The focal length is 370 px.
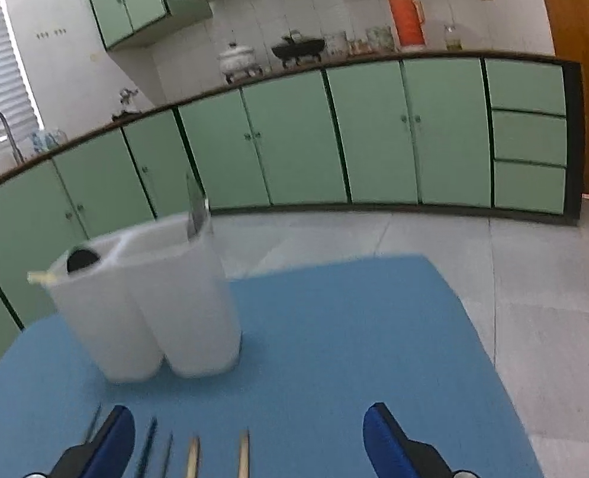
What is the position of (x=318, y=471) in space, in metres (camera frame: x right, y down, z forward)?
(0.019, 0.143, 0.193)

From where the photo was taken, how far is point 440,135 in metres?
1.52

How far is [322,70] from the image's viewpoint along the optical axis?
1.60m

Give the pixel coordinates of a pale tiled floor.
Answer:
(575, 323)

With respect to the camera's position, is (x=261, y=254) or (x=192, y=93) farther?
(x=192, y=93)

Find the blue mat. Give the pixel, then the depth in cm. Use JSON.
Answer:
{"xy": [338, 359], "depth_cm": 28.4}

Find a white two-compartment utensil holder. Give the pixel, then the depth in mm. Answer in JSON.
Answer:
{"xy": [160, 312], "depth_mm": 262}

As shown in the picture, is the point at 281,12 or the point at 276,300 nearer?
the point at 276,300

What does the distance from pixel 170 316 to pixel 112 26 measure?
257.5cm

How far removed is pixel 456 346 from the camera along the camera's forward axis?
27.1 centimetres

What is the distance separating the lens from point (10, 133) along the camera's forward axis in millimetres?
1422

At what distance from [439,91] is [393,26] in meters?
0.71

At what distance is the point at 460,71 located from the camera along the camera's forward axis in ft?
4.40

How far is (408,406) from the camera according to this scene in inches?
8.96

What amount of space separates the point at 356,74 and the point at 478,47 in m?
0.84

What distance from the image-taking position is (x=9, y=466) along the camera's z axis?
0.676 feet

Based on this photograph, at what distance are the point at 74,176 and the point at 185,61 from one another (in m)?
1.48

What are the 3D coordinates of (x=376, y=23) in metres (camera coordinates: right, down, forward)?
(0.508, -1.293, 1.839)

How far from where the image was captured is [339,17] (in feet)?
6.24

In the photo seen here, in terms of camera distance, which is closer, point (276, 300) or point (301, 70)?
point (276, 300)
